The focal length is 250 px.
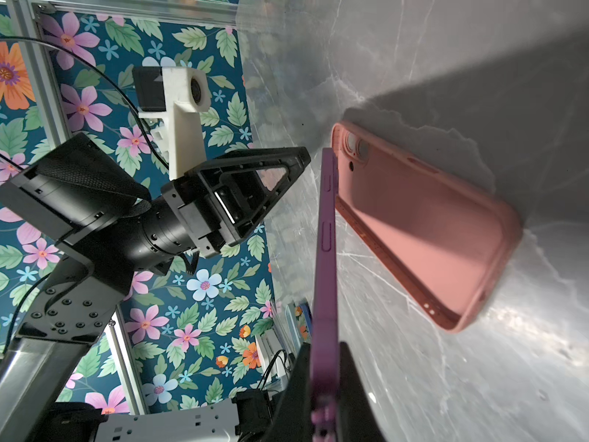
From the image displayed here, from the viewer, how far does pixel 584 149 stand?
68mm

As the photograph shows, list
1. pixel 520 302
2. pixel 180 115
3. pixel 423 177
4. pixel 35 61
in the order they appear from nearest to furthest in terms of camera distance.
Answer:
pixel 520 302 → pixel 423 177 → pixel 180 115 → pixel 35 61

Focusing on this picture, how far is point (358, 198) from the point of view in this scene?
194 mm

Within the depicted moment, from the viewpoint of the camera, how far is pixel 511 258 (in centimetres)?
9.5

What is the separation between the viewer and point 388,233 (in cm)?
16.6

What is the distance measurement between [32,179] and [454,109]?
0.263 m

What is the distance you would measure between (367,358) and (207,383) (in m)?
0.735

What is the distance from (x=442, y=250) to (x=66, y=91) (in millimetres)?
763

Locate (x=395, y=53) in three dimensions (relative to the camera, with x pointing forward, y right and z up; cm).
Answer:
(13.5, 5.8, 9.1)

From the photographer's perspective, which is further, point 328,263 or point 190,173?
point 190,173

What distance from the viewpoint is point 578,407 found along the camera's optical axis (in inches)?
3.21

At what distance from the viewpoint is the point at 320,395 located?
0.069 metres

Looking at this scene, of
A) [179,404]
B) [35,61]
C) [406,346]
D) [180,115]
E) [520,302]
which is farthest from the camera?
[179,404]

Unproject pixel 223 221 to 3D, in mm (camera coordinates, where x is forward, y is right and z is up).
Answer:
(199, -53, 0)

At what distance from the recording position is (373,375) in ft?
0.769

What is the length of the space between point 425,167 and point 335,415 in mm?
113

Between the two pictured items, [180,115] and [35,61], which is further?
[35,61]

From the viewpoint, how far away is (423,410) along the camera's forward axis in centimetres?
16.9

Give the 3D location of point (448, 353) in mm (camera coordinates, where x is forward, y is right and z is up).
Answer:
(137, 90, -72)

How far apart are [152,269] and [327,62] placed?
0.791 ft

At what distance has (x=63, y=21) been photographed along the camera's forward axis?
54.7 centimetres

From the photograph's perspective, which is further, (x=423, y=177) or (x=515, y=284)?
(x=423, y=177)

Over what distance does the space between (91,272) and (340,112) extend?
23.9 centimetres
